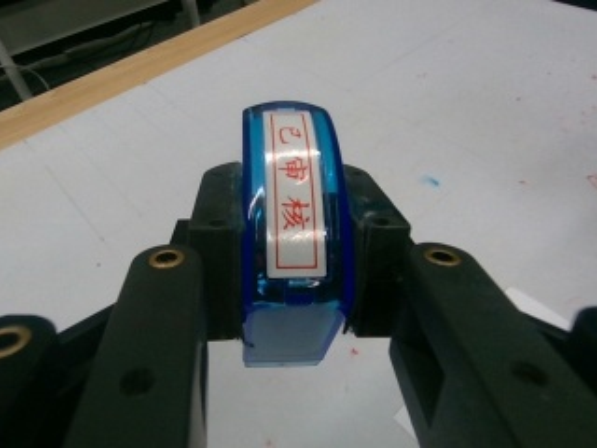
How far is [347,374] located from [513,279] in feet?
0.369

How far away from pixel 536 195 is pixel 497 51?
0.191 metres

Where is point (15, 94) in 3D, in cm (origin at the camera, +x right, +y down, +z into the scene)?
(-103.9, -47.7, 138.8)

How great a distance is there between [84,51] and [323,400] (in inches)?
66.98

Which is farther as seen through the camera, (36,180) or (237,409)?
(36,180)

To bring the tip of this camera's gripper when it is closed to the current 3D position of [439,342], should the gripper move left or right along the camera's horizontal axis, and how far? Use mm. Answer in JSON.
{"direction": "right", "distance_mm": 27}

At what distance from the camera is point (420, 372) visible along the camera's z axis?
0.253ft

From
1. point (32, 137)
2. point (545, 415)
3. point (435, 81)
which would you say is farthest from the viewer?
point (435, 81)

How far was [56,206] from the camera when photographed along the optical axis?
27.7 cm

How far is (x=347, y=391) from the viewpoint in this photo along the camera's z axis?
0.653 feet

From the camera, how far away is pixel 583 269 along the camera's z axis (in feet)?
0.801

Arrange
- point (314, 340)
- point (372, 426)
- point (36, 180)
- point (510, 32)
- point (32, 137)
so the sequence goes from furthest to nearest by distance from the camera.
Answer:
1. point (510, 32)
2. point (32, 137)
3. point (36, 180)
4. point (372, 426)
5. point (314, 340)

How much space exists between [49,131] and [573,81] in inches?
17.81

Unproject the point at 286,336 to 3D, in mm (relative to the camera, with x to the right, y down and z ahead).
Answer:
(-3, 26, 95)

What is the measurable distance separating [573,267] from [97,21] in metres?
1.687

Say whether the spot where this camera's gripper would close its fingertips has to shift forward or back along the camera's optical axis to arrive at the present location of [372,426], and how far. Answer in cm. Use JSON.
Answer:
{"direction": "forward", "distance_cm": 8.2}

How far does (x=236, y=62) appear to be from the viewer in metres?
0.399

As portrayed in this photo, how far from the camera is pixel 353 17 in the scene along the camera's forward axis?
1.490 ft

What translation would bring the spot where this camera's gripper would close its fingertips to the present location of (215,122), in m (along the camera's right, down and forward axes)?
(-0.066, -0.082, 0.230)

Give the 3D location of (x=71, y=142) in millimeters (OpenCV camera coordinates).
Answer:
(-190, -68, 322)

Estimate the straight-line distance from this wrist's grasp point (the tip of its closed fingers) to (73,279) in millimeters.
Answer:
190

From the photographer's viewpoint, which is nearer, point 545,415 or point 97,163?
point 545,415

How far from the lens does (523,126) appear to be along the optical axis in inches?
12.95

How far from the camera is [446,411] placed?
0.205 ft

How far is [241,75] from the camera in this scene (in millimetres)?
384

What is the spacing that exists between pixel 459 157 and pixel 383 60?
0.472ft
